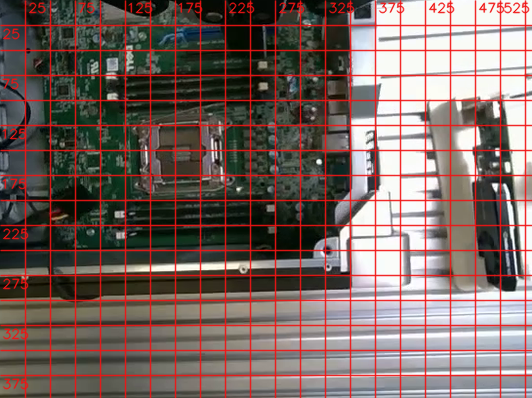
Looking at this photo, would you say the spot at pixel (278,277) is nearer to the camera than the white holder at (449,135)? Yes
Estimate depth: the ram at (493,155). 31.3 centimeters
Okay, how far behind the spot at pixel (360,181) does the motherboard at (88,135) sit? 15.5 centimeters
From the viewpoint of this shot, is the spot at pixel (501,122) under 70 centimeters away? Yes
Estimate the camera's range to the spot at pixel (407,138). 38.7 centimeters
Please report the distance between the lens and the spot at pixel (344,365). 39.7 centimeters
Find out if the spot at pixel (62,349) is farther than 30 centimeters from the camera Yes
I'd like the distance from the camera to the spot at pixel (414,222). 38.8 centimeters
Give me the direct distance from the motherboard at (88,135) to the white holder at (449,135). 36.1 centimeters
